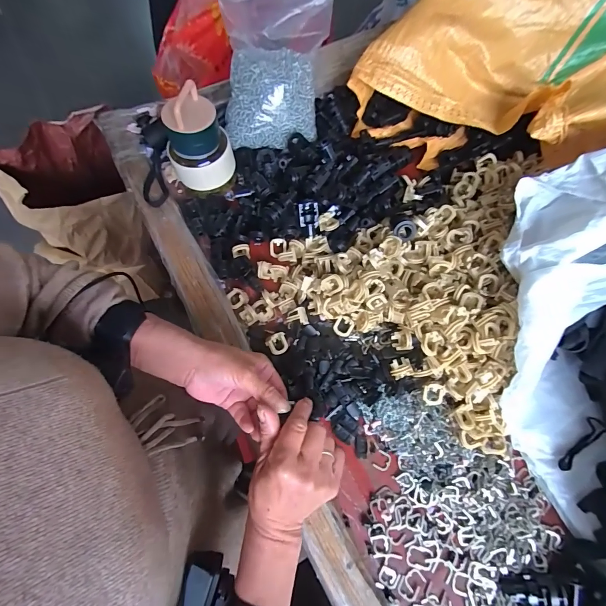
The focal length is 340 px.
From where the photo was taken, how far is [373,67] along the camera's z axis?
0.45 m

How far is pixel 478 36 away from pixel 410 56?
10.1cm

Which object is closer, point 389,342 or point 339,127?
point 389,342

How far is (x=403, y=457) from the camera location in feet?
1.25

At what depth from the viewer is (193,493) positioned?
335 millimetres

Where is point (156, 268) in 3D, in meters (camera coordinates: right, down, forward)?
(-0.496, -0.117, 1.156)

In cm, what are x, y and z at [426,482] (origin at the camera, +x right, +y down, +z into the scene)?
(13.4, 19.6, 37.2)

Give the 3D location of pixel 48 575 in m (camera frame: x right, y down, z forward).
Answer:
(-0.128, 0.137, 0.172)

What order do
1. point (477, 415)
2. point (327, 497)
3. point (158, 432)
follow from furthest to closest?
1. point (477, 415)
2. point (158, 432)
3. point (327, 497)

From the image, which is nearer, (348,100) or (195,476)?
(195,476)

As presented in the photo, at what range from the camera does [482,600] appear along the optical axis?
34.0cm

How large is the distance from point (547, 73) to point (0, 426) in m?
0.69

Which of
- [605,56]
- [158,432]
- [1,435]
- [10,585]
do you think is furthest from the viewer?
[605,56]

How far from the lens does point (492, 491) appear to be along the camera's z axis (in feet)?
1.20

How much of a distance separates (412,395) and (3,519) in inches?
13.91

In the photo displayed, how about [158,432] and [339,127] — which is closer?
[158,432]

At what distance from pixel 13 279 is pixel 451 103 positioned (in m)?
0.54

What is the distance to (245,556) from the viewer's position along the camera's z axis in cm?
28.6

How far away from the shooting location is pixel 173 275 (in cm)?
43.8

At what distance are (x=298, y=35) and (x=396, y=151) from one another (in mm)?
210

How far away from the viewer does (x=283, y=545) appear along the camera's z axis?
0.29m

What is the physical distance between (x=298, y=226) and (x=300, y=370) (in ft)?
0.60

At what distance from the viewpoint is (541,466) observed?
1.239ft
